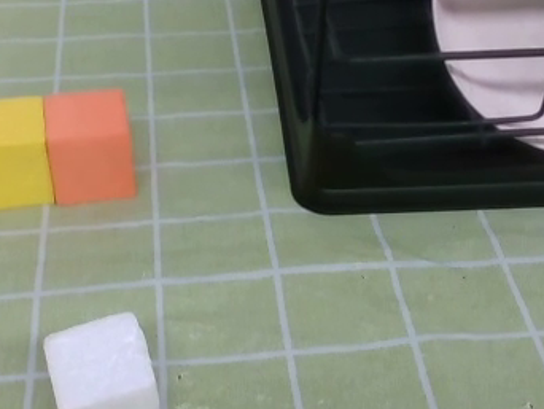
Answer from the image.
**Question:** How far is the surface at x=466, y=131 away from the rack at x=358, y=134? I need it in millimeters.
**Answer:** About 50 mm.

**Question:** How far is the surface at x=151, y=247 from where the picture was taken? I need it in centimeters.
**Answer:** Looks like 42.9 cm.

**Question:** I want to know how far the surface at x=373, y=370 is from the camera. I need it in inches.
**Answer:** 14.8 in, roughly.

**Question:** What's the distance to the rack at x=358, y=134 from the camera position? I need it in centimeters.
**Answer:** Looks like 43.6 cm.

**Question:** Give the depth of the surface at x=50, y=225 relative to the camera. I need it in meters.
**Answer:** 0.440 m, roughly.

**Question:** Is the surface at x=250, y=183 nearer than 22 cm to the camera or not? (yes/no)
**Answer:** no

